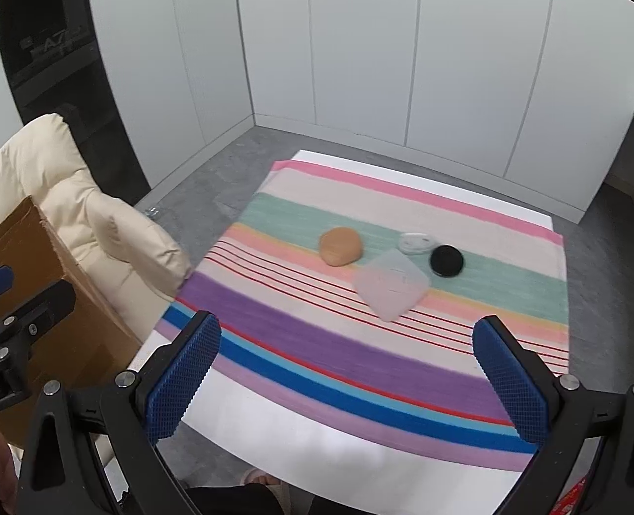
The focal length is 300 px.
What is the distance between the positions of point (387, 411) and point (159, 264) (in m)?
0.370

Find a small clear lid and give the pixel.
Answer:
(415, 242)

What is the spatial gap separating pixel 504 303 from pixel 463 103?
940mm

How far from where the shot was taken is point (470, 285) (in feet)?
1.293

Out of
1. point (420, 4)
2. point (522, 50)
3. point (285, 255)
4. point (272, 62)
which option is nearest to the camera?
point (285, 255)

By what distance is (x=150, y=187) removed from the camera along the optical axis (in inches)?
47.93

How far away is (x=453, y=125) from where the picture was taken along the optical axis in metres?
1.060

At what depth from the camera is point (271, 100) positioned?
1.456 m

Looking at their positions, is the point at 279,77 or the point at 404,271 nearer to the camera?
the point at 404,271

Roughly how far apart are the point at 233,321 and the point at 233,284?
0.059 metres

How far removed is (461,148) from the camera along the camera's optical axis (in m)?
1.118

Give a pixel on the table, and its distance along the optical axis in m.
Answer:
(344, 455), 0.281 m

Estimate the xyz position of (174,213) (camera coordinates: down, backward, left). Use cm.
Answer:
(-18.0, -123.1, 63.3)

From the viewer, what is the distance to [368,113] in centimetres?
123.9

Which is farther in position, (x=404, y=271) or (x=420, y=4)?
(x=420, y=4)

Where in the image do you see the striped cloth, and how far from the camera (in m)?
(344, 350), 0.358 m

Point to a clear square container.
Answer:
[391, 285]

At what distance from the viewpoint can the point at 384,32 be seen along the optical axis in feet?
2.972

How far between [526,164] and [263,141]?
128.9 centimetres

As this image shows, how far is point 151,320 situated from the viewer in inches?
17.67

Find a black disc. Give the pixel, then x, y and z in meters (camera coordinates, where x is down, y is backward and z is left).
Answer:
(447,260), at (0.007, -0.415, -0.190)

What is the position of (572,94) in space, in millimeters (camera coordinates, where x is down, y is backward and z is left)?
(-561, -669, -903)
